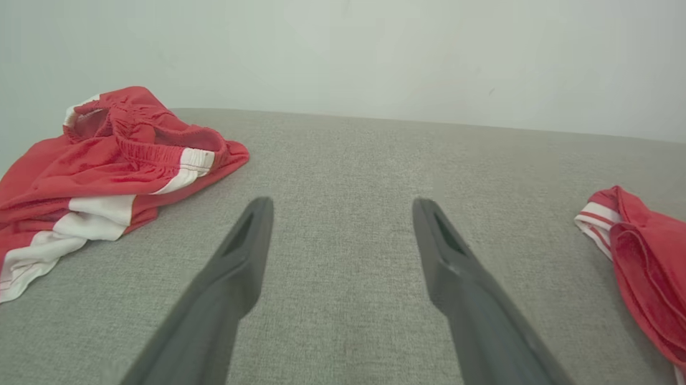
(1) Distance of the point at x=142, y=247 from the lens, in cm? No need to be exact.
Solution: 24 cm
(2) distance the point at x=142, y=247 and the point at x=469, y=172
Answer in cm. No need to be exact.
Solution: 28 cm
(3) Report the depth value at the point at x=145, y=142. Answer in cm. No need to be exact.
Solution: 29 cm
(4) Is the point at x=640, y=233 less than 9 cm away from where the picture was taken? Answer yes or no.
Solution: no
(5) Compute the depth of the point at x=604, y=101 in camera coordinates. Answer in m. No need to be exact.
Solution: 0.62 m
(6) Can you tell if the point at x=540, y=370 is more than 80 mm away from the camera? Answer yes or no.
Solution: no
